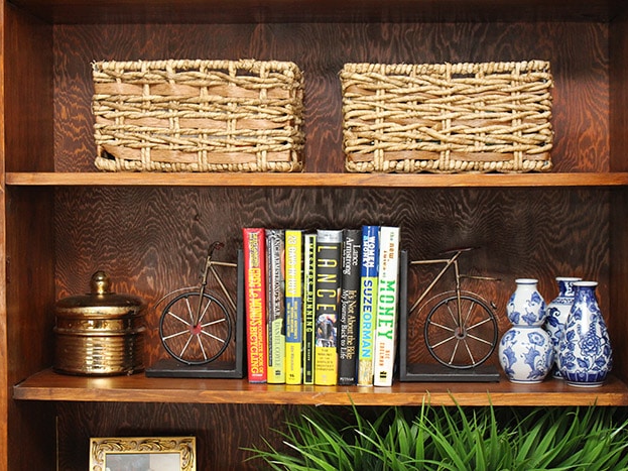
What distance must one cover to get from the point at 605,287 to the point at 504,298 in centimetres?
21

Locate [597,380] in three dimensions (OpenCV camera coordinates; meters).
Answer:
(0.53, 0.27, 1.53)

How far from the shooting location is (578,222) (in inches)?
67.6

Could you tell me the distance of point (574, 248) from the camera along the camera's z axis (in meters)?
1.72

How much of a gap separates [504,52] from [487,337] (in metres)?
0.60

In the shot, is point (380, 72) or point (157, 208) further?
point (157, 208)

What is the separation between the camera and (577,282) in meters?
1.56

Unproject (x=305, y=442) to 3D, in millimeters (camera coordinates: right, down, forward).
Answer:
(-15, 393, 1569)

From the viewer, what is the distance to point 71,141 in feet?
5.81

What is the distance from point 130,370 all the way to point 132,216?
1.11ft

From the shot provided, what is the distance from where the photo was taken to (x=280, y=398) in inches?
59.1

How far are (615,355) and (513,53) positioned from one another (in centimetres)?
65

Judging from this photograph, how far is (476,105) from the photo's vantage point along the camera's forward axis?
4.94 ft

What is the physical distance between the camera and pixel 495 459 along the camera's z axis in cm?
140

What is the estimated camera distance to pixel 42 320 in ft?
5.54

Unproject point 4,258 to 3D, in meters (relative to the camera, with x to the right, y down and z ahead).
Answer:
(-0.56, 0.04, 1.50)

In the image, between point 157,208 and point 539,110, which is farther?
point 157,208

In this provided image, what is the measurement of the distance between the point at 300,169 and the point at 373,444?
541mm

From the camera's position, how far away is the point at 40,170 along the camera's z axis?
169 centimetres

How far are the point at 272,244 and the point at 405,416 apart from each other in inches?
16.6
